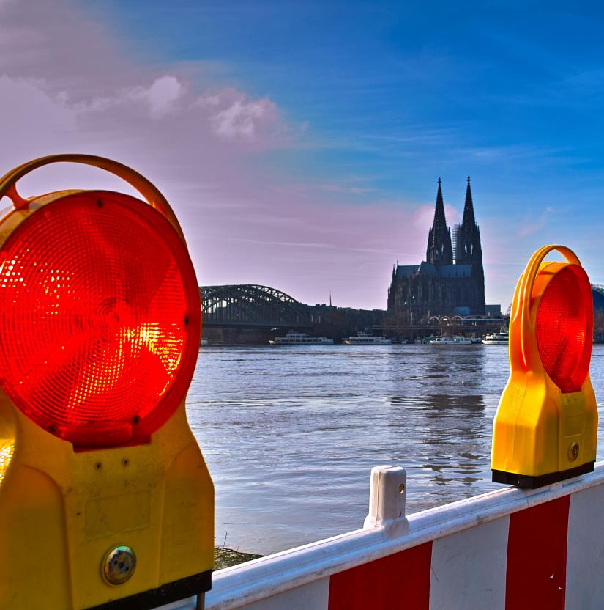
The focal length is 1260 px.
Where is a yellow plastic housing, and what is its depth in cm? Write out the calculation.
Location: (537, 402)
Edges: (535, 252), (544, 483)
Span in pixels = √((544 − 535)² + (483 − 252)²) = 231 px
Physical span ≈ 34.0 cm
Distance = focal length × physical span ÷ span in pixels = 1260 × 34.0 ÷ 231 = 185.5 cm
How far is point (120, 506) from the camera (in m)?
1.827
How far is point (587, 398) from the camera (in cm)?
186.0
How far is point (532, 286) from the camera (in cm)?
185.4
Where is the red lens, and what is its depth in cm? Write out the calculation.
Location: (565, 328)
Edges: (564, 391), (567, 266)
Span in pixels = √((567 − 564)² + (391 − 266)²) = 125 px
Physical span ≈ 18.4 cm
Distance = focal length × physical span ÷ span in pixels = 1260 × 18.4 ÷ 125 = 185.5 cm
